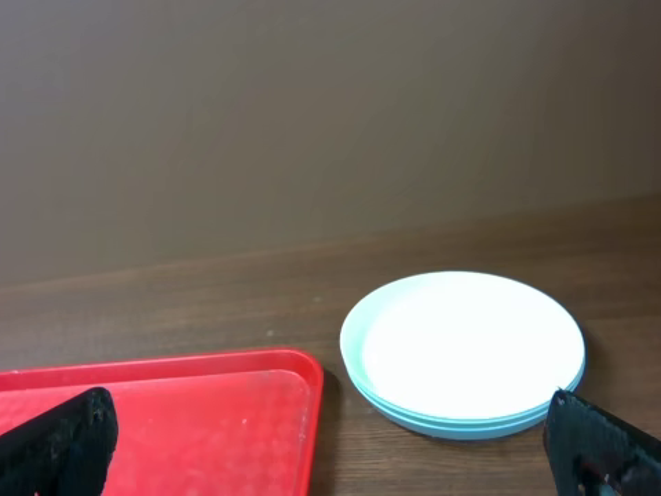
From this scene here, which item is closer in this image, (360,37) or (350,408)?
(350,408)

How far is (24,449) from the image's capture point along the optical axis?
6.8 cm

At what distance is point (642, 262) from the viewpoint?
0.441m

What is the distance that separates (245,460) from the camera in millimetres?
312

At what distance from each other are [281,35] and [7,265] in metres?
0.552

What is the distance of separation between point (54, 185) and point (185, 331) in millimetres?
330

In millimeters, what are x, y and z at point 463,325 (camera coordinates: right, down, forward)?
(116, 68, 391)

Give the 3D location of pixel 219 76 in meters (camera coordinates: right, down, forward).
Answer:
(-0.138, -0.213, 0.553)

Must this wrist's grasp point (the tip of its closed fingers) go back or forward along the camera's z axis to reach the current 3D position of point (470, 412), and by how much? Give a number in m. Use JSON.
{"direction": "forward", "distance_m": 0.214}

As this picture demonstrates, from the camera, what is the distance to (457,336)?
381mm

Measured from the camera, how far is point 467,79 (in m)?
0.537

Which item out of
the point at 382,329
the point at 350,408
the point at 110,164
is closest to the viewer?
the point at 350,408

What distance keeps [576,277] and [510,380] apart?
17.3cm

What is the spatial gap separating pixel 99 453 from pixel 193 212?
571mm

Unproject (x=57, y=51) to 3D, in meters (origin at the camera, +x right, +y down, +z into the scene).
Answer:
(-0.342, -0.246, 0.553)

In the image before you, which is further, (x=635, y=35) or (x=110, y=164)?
(x=110, y=164)

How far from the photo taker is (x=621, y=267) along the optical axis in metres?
0.440

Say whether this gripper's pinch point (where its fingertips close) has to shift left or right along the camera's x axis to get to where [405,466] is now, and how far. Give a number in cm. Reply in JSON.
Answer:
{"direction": "right", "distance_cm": 4.8}

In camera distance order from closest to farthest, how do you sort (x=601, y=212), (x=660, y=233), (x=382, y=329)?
(x=382, y=329)
(x=660, y=233)
(x=601, y=212)

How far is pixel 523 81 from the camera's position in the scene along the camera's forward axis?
534 millimetres

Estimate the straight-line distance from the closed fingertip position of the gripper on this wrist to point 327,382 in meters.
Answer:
0.286

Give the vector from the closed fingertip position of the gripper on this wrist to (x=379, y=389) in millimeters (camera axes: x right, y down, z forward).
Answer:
(37, 73, 244)

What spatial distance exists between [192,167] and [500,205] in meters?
0.419

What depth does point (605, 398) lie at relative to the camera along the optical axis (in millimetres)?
305

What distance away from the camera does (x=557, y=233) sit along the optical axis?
52.4 cm

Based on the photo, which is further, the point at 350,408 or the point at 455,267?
the point at 455,267

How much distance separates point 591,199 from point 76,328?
2.209 ft
